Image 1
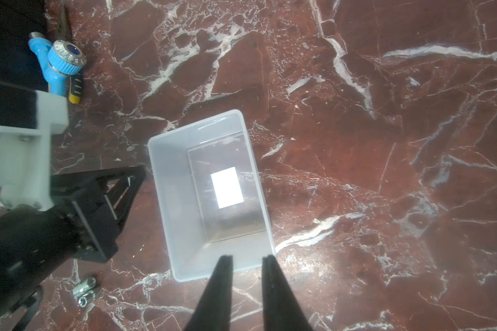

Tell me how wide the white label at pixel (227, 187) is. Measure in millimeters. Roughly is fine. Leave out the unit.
36
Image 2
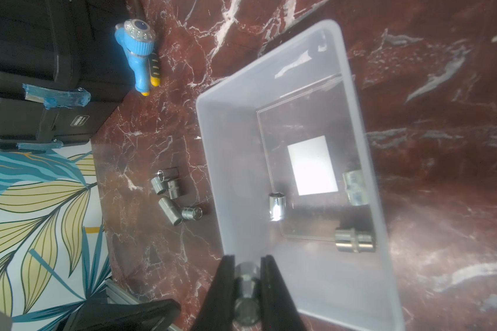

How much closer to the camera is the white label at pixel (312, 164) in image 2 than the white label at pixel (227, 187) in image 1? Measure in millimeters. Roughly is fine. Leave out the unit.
93
